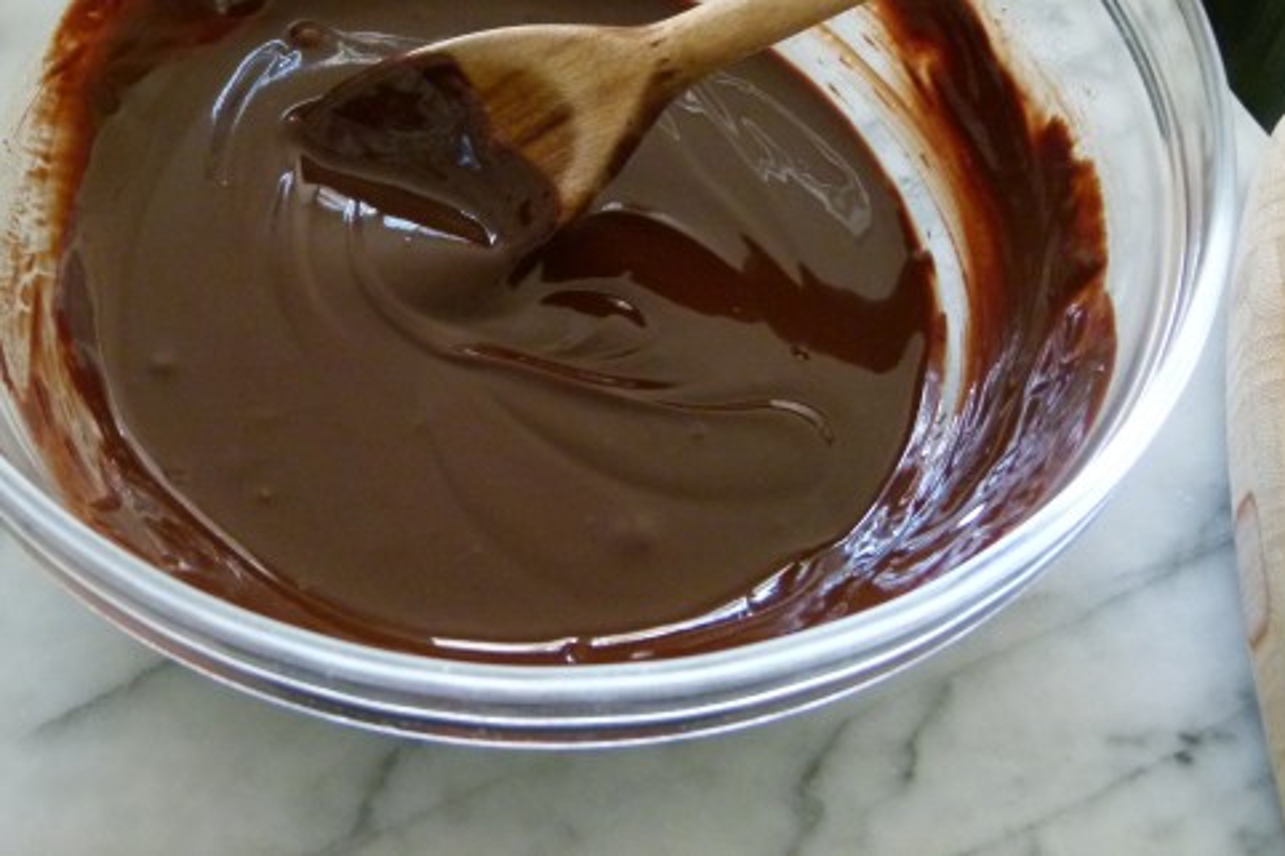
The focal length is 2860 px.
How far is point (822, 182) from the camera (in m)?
0.506
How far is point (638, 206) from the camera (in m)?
0.494
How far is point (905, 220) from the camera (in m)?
0.504
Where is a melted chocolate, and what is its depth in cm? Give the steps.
Location: (566, 353)
Endpoints: (30, 201), (1102, 377)
Size in the image = sqrt((1102 - 30)**2 + (377 - 201)**2) = 1086 px
Real size ~ 18.0 cm
Distance from the camera = focal length * real size / size in the image = 2860 * 18.0 / 1086 = 47.4 cm
